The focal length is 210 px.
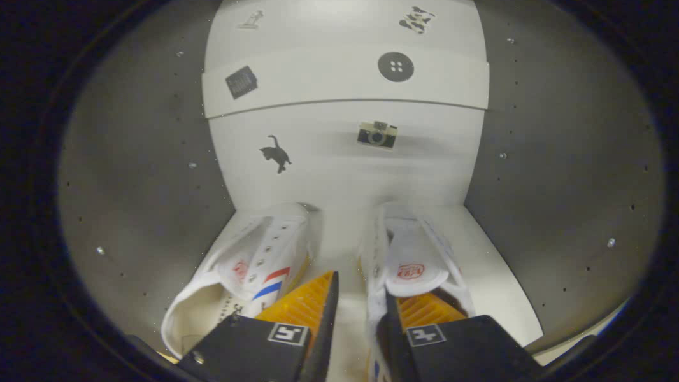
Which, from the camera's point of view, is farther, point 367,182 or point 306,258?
point 367,182

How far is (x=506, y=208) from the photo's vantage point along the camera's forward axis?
0.550 feet

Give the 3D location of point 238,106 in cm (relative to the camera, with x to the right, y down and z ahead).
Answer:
(-12.2, -11.4, 20.2)

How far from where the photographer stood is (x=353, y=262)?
0.597 ft

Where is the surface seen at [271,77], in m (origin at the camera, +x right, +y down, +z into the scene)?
(-0.080, -0.143, 0.185)

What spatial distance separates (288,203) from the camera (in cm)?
26.0

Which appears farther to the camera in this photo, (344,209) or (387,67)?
(344,209)

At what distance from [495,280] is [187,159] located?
1.127ft

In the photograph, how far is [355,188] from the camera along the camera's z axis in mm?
252

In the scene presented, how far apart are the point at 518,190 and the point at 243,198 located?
1.109ft

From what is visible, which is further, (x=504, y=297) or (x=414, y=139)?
(x=414, y=139)

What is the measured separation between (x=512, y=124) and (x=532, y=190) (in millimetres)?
82

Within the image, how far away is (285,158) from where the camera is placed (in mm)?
235

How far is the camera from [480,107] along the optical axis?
0.607 feet

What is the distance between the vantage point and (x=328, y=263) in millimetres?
182

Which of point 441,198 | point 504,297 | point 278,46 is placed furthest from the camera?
point 441,198

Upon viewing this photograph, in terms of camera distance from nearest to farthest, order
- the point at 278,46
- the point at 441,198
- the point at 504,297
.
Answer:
the point at 504,297, the point at 278,46, the point at 441,198

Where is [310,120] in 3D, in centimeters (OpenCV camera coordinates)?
(-3.3, -8.8, 21.1)

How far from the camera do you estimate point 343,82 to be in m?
0.19

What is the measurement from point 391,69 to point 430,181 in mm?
163

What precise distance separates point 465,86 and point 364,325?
0.29m

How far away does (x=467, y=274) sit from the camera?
0.15m
